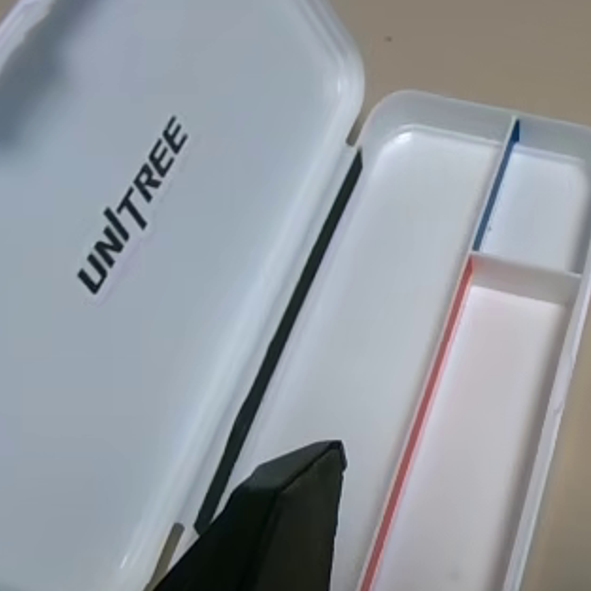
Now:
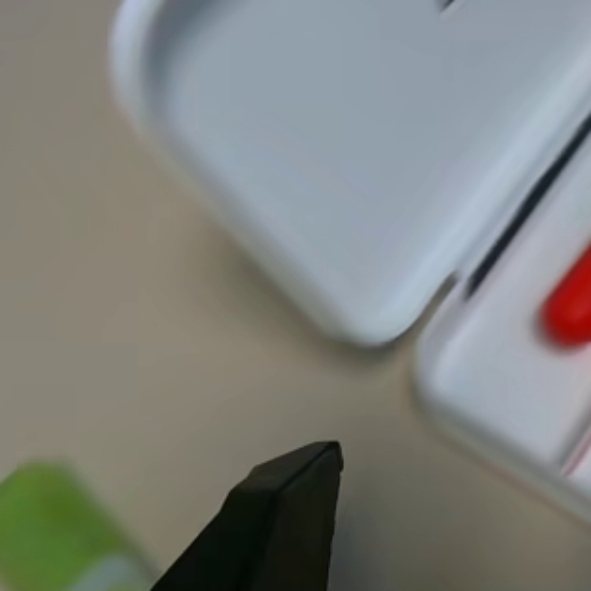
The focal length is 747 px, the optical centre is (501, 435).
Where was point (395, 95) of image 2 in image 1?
[68, 384]
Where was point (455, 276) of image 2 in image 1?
[181, 522]
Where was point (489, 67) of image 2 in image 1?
[164, 322]
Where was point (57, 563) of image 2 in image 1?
out of view
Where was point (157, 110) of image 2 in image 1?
out of view
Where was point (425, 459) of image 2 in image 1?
out of view
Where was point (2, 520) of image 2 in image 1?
out of view
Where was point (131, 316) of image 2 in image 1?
out of view
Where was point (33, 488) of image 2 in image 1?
out of view
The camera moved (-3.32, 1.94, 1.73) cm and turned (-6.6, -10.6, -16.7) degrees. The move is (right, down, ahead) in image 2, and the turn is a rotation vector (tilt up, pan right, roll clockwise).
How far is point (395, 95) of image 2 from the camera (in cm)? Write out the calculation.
Match in image 1: (68, 384)
Lens distortion: small
With the camera's turn undone = (68, 384) rotated by (6.6, 10.6, 16.7) degrees = (270, 208)
Disparity in x = 270 - 395 = -125 px
Pixels from centre = 270 - 501 = -231 px
Depth = (focal length · move right - pixels from centre · move ahead) / disparity = (747 · (-3.32) - (-231) · 1.73) / (-125) = (-2480.04 - (-399.63)) / (-125) = -2080.41 / (-125) = 16.6 cm
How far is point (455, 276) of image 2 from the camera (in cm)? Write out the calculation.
Match in image 1: (181, 522)
Lens distortion: small
With the camera's turn undone = (181, 522) rotated by (6.6, 10.6, 16.7) degrees = (334, 363)
Disparity in x = 334 - 455 = -121 px
Pixels from centre = 334 - 501 = -167 px
Depth = (focal length · move right - pixels from centre · move ahead) / disparity = (747 · (-3.32) - (-167) · 1.73) / (-121) = (-2480.04 - (-288.91)) / (-121) = -2191.13 / (-121) = 18.1 cm
